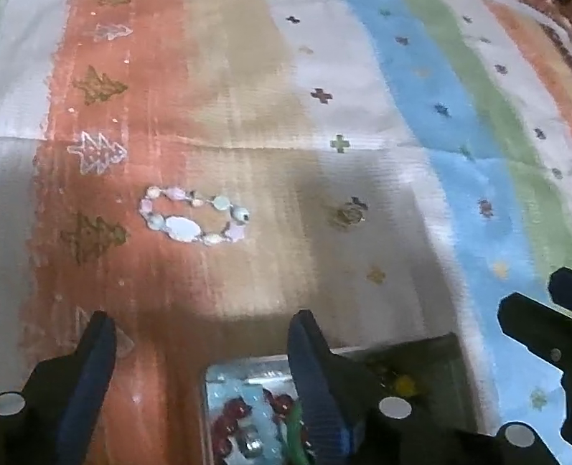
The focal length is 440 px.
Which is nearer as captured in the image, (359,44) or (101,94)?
(101,94)

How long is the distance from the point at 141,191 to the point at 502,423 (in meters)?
0.312

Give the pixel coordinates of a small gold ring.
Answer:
[350,212]

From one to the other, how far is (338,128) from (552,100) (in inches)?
17.18

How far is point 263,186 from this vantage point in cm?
31.6

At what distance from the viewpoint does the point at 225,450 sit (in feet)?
0.713

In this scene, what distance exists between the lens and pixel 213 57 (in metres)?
0.366

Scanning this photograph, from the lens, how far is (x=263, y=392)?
234mm

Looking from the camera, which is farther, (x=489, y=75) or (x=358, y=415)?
(x=489, y=75)

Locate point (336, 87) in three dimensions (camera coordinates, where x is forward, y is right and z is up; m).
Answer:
(0.395, 0.051, 0.133)

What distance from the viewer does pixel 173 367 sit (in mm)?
232

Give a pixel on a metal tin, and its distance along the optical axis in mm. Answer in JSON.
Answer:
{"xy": [444, 351], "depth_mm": 228}

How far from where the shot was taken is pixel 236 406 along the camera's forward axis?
229 mm

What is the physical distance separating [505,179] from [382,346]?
285 millimetres

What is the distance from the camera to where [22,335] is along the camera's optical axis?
0.673 ft

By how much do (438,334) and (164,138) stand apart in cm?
24.4

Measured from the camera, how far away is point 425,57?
481 mm

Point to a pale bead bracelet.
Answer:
[194,223]

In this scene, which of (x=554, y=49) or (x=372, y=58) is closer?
(x=372, y=58)

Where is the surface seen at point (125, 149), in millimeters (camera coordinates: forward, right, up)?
(291, -111, 58)
